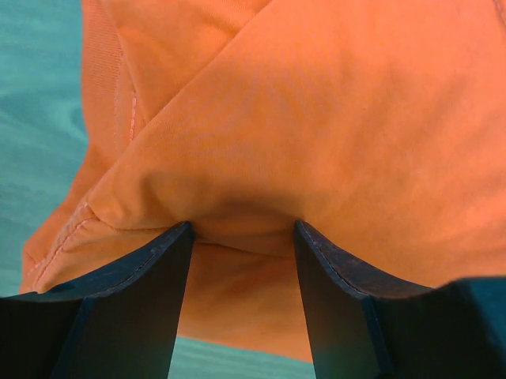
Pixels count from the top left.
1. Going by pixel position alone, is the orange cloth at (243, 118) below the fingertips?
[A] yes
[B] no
[B]
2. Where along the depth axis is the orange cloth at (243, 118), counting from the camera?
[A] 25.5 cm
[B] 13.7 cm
[B]
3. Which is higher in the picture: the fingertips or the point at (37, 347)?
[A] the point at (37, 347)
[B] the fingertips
[B]
